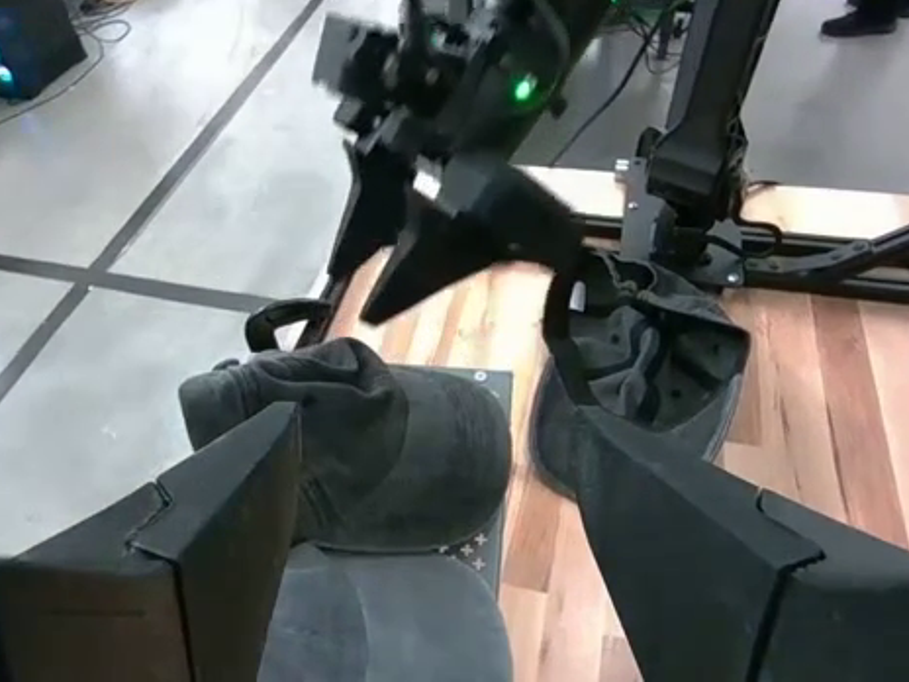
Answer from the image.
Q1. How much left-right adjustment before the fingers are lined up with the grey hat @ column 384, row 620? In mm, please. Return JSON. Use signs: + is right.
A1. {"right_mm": -11}

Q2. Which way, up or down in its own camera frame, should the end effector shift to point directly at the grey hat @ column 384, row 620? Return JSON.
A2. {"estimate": "down"}

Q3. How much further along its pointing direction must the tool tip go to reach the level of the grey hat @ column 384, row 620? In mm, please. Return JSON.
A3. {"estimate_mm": 169}

